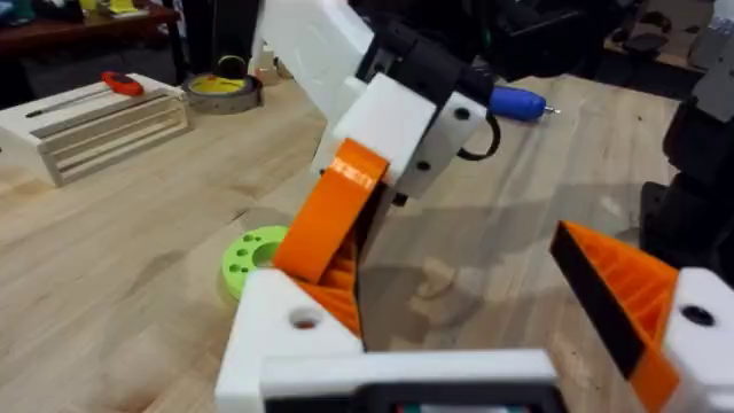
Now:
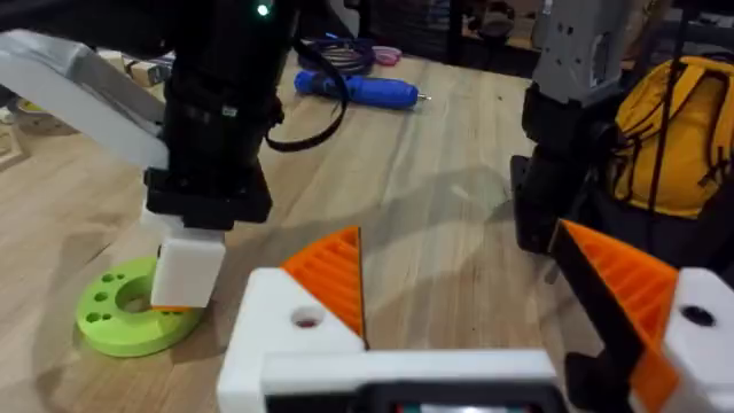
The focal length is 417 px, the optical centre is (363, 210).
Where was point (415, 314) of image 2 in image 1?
[514, 325]
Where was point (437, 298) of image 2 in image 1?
[539, 314]
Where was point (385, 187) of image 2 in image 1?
[498, 197]
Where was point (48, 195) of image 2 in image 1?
[204, 163]
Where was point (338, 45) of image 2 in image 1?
hidden
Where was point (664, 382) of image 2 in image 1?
on the gripper
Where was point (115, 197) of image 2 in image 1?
[254, 172]
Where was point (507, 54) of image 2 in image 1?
[655, 71]
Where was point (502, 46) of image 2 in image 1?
[650, 62]
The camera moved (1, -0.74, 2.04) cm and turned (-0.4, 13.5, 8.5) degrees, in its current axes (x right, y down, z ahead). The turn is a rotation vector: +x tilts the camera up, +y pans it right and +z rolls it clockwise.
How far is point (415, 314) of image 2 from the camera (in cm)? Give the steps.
Same point in image 1: (514, 325)
Lens distortion: small
Corrected for the turn = (514, 325) rotated by (0.4, -13.5, -8.5) degrees = (424, 300)
Parallax in y = 300 - 314 = -14 px
Pixels from centre = 300 - 210 = 90 px
Depth = (focal length × move down - pixels from centre × move ahead) / parallax = (417 × (-0.74) - 90 × 2.04) / (-14) = (-308.58 - 183.6) / (-14) = -492.18 / (-14) = 35.2 cm
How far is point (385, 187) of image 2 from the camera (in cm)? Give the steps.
Same point in image 1: (498, 197)
Lens distortion: small
Corrected for the turn = (498, 197) rotated by (0.4, -13.5, -8.5) degrees = (392, 183)
Parallax in x = 392 - 385 = 7 px, too small to triangulate
Depth by eye ≈ 50.7 cm
